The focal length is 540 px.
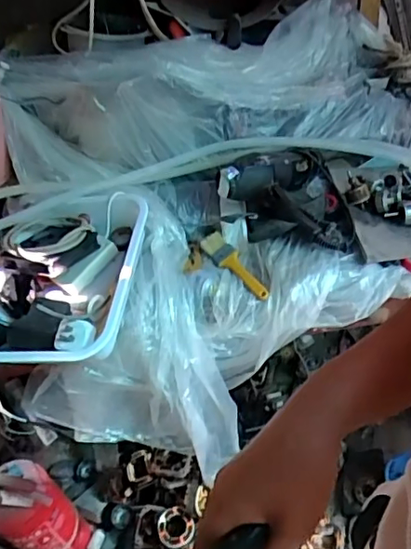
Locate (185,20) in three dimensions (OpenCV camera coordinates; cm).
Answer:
(-4.0, -51.0, 106.5)

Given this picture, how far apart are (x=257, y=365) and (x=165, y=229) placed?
0.297 meters

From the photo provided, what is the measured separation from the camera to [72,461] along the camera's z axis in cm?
148.3

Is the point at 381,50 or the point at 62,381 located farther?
the point at 381,50

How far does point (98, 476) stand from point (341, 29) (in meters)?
1.208

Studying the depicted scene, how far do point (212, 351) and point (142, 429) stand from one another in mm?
209

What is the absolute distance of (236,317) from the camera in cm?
90.9

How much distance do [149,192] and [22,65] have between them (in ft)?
1.139

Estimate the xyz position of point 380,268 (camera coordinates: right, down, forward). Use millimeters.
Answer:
(296, -11, 901)

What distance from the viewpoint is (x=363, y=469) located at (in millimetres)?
580

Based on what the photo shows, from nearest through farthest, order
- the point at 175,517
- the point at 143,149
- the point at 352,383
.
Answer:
the point at 352,383, the point at 143,149, the point at 175,517

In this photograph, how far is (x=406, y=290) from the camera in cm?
88.9

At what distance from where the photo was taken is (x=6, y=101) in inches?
40.40

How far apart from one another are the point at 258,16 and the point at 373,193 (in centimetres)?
43.5

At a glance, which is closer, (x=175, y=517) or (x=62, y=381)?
(x=62, y=381)

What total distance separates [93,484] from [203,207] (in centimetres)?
79.9

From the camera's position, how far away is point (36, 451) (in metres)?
1.493

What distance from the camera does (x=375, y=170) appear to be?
108.7cm

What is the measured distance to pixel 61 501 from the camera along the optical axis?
44.09 inches

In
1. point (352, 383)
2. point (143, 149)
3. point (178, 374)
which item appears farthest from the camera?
point (143, 149)

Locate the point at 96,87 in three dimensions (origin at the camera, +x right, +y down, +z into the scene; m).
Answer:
(-0.186, -0.319, 0.926)

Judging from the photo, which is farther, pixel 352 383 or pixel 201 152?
pixel 201 152

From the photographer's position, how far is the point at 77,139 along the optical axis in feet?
3.378
